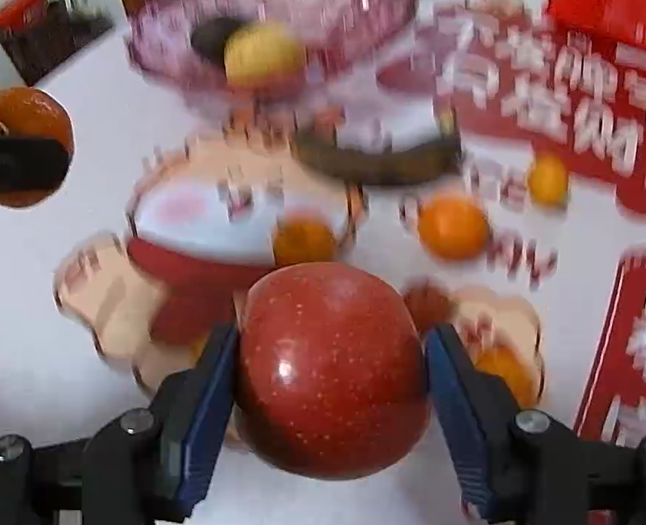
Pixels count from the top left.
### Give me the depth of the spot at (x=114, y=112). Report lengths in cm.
The depth is 41.0 cm.

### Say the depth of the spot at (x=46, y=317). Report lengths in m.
I'd say 0.288 m.

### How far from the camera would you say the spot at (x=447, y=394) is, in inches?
About 3.7 in.

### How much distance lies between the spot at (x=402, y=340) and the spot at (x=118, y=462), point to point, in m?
Around 0.065 m, point to point.

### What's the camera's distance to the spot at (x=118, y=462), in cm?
6.7 cm or so.

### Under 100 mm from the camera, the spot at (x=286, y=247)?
Nope.

